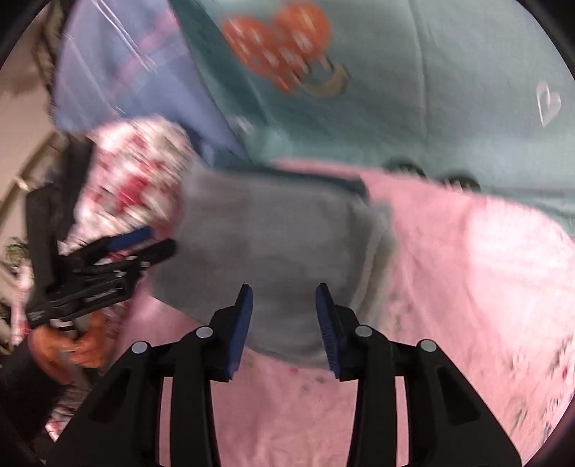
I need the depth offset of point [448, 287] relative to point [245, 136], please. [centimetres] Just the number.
-17.1

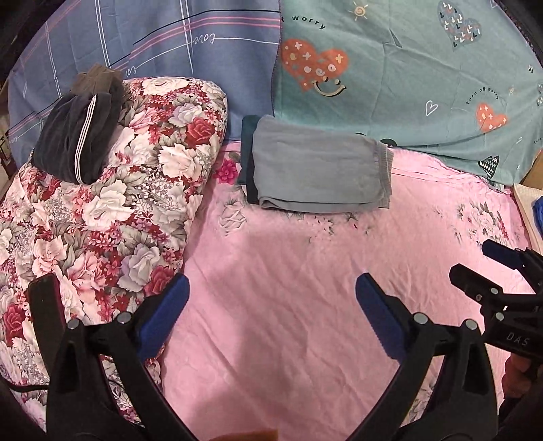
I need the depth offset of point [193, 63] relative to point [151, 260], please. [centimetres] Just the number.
13.9

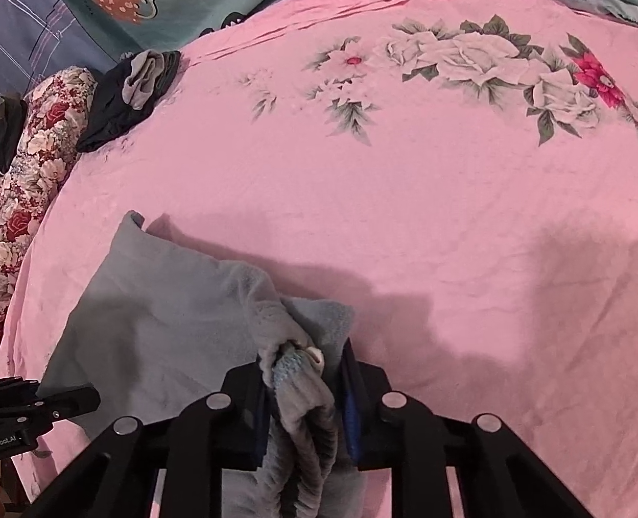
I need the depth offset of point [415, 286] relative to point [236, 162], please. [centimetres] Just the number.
-10.9

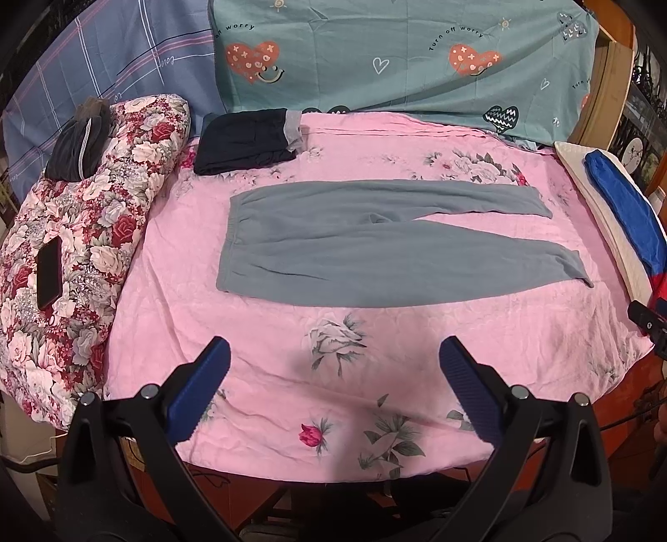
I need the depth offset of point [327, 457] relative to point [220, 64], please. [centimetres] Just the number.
-26.7

